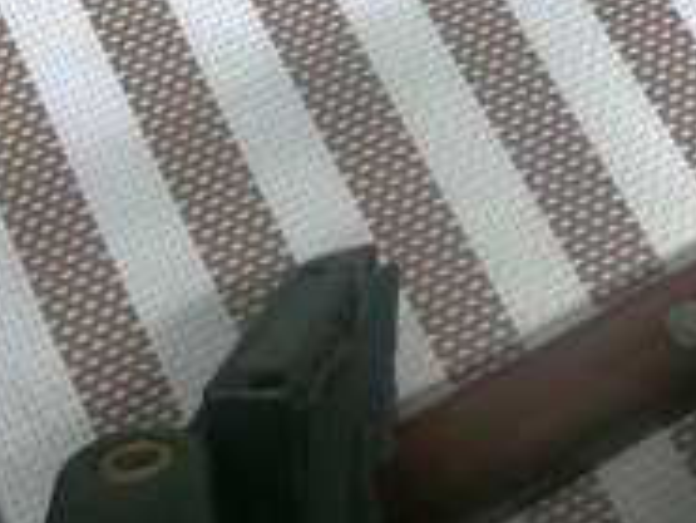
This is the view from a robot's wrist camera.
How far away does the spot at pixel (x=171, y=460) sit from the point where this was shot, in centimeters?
6.5
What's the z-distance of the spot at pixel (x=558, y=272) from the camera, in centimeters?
11.1
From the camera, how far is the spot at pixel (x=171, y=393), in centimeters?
11.6
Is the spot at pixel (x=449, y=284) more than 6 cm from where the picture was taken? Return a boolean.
True
